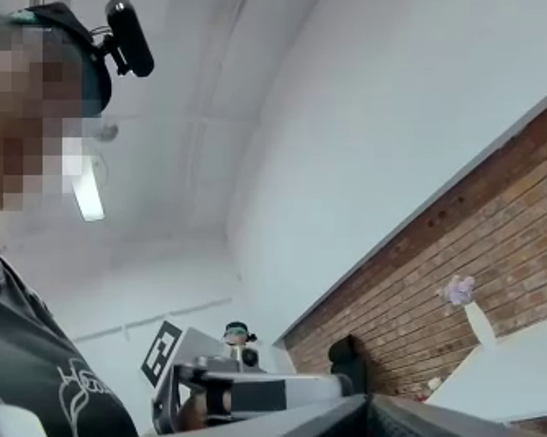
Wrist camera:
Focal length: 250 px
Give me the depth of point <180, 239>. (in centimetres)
About 337.7 cm from the camera.
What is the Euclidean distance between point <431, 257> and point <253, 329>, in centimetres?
Around 233.6 cm.
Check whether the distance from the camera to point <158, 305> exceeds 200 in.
No.
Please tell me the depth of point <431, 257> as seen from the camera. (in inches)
Its depth is about 40.0 in.
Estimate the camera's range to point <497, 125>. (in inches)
25.1 in or so.
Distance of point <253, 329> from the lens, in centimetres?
279.3 cm from the camera.
